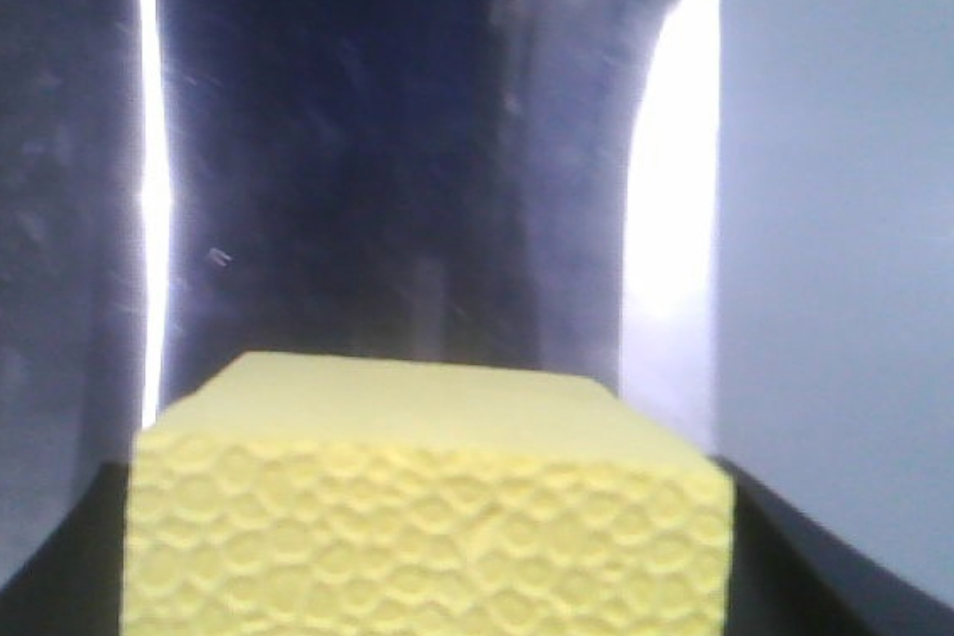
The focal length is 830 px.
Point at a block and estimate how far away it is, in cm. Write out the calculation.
Position in the image: (369, 542)
Edge pixels: (126, 538), (729, 538)
Size in pixels = 729 - 126 = 603 px
Physical size ≈ 5.8 cm
Distance = focal length * physical size / size in pixels = 830 * 5.8 / 603 = 8.0 cm
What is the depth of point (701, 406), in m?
0.186
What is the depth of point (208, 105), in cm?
19.3
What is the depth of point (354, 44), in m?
0.195
